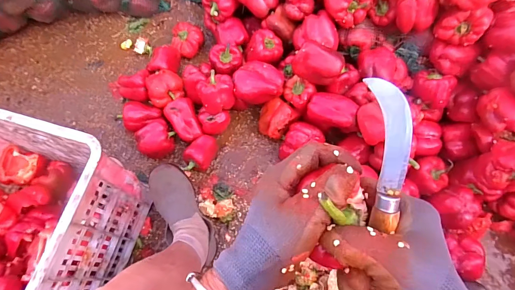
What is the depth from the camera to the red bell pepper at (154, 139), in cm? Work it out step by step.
Opposite edges: (134, 134), (174, 134)
True size across the line of sight ≈ 9.7 cm
Size in pixels = 174 − 134 = 40 px
Focal length ≈ 320 px
Depth = focal length × true size / size in pixels = 320 × 9.7 / 40 = 77.6 cm
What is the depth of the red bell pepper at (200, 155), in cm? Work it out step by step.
Opposite edges: (214, 137), (193, 167)
True size across the line of sight ≈ 8.8 cm
Size in pixels = √((214 − 193)² + (167 − 137)²) = 37 px
Depth = focal length × true size / size in pixels = 320 × 8.8 / 37 = 76.1 cm
